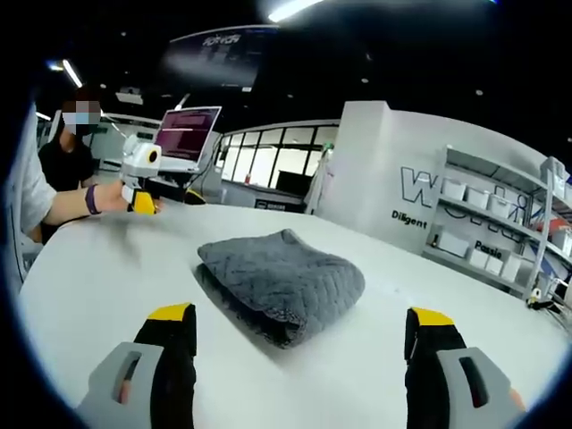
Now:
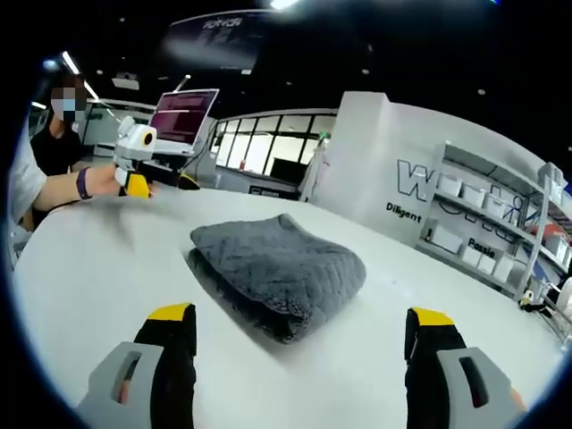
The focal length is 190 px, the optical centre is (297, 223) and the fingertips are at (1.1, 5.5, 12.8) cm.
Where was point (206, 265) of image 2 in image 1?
[213, 279]
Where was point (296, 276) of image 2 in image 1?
[293, 288]
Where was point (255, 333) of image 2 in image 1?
[256, 340]
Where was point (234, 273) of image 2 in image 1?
[238, 286]
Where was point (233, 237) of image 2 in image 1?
[237, 255]
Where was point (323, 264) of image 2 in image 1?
[320, 276]
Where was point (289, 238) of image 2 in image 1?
[290, 252]
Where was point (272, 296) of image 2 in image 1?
[271, 306]
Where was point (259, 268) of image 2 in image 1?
[260, 282]
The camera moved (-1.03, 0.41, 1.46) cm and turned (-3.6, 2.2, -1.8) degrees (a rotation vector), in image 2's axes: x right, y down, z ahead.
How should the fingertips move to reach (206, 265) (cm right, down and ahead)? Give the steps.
Match in image 1: (213, 279)
Lens distortion: small
With the camera's turn undone = (213, 279) rotated by (3.6, -2.2, 1.8) degrees = (204, 264)
Parallax in x = 204 - 206 = -2 px, too small to triangulate
Estimated depth ≈ 19.7 cm
Right of the camera ≈ -10.4 cm
Down from the camera ≈ 4.9 cm
Offset = (right, down, depth) - fingertips = (-10.4, 4.9, 19.7) - (1.1, 5.5, 12.8) = (-11.5, -0.6, 6.9) cm
Between the fingers? no
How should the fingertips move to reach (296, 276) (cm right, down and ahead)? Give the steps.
Match in image 1: (293, 288)
Lens distortion: small
With the camera's turn undone = (293, 288) rotated by (3.6, -2.2, 1.8) degrees = (284, 275)
Parallax in x = 284 - 296 = -12 px
Pixels from centre = 284 - 297 = -13 px
Depth = (focal length * move right - pixels from centre * move ahead) / parallax = (190 * (-1.03) - (-13) * 1.46) / (-12) = (-195.7 - (-18.98)) / (-12) = -176.72 / (-12) = 14.7 cm
Right of the camera ≈ -0.1 cm
Down from the camera ≈ 4.3 cm
Offset = (right, down, depth) - fingertips = (-0.1, 4.3, 14.7) - (1.1, 5.5, 12.8) = (-1.2, -1.2, 1.9) cm
Between the fingers? no
